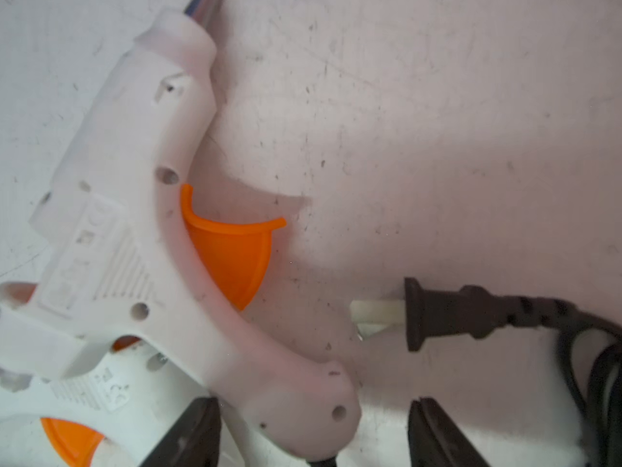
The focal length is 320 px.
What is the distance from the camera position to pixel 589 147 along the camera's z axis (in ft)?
0.315

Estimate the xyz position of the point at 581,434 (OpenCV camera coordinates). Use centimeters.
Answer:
(9.3, 6.4, 10.8)

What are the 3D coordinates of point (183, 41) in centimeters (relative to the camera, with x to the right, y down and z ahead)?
(-3.7, -5.2, 9.5)

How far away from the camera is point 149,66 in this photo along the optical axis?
0.092 m

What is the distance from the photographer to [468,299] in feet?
0.306

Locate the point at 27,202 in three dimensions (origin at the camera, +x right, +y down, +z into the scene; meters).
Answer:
(-0.113, -0.012, 0.133)

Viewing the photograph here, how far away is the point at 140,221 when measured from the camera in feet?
0.306

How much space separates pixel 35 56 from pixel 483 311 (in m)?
0.177

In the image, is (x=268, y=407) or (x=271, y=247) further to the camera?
(x=271, y=247)

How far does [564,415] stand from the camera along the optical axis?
0.109 metres

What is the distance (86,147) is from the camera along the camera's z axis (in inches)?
3.70

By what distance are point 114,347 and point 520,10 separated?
0.164 metres

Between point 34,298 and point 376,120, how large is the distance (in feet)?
0.366

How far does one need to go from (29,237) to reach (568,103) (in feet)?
0.656

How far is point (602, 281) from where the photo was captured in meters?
0.100

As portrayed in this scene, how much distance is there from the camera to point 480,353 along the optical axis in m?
0.111

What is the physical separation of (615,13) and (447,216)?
0.232 feet

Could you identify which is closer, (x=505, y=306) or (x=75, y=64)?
(x=505, y=306)

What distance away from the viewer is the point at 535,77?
0.096 m
